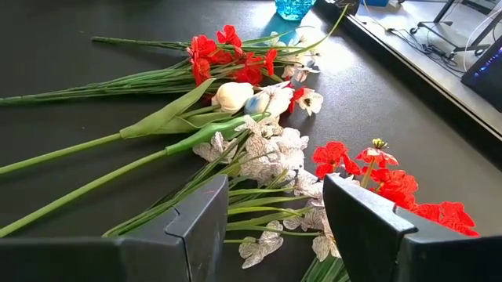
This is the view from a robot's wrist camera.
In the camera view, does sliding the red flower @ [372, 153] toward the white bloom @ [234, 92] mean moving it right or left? Left
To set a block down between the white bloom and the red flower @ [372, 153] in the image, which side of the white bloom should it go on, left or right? Right
